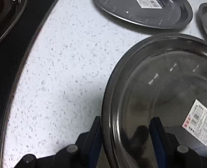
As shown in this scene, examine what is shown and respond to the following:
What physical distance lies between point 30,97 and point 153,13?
0.203 metres

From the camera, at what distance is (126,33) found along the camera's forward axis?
0.584 ft

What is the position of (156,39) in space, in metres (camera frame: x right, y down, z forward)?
(0.056, -0.047, 0.148)

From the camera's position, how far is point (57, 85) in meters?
0.143

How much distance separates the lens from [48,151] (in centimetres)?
11.6

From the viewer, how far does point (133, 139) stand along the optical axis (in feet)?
0.400

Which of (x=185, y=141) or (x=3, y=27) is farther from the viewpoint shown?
(x=3, y=27)

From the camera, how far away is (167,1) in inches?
8.79

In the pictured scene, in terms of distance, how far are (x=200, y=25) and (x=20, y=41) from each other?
0.905ft

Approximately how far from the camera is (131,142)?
0.395 ft

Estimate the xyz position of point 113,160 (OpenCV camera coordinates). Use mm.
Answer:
(6, 55, 98)

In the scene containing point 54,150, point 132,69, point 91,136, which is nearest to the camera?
point 91,136

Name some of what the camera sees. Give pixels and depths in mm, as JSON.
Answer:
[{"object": "sticker", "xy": [200, 122], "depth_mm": 133}]

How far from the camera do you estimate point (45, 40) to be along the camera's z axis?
0.166 metres

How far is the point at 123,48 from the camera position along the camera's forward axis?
0.168 meters

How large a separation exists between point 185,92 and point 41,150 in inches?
6.17

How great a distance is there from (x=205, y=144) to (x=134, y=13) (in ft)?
0.643
